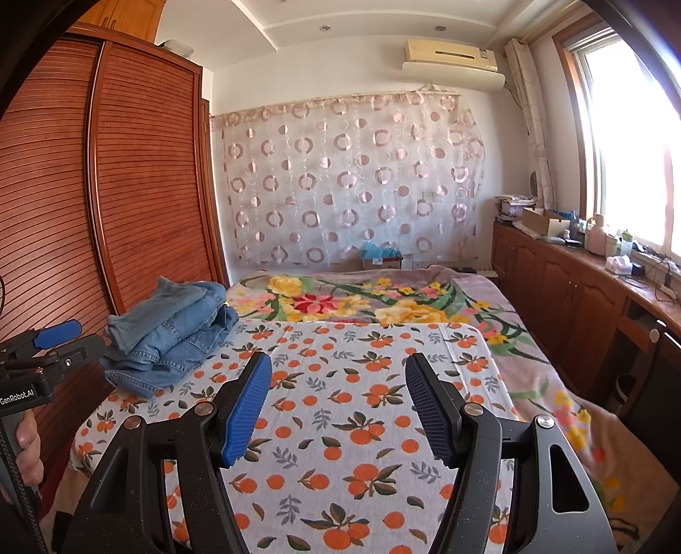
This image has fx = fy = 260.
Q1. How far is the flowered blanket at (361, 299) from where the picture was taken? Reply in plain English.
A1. Somewhere near 125.8 cm.

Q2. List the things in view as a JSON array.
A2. ["bed", "orange-print cloth", "flowered blanket", "folded denim clothes", "wooden wardrobe", "patterned curtain", "air conditioner", "window", "wooden cabinets", "chair", "gripper", "hand"]

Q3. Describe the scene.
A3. This is a bedroom with a large bed covered in floral and fruit-print fabrics, with folded denim clothes on its left side. A reddish-brown slatted wardrobe stands on the left, and wooden cabinets with cluttered tops run below a bright window on the right. A curtain with a circle pattern hangs on the far wall, near a wall-mounted air conditioner.

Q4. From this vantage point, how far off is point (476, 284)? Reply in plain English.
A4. About 133.9 cm from the camera.

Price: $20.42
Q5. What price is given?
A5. The price given is $20.42.

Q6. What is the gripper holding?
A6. The gripper in the foreground is open and isn't holding anything.

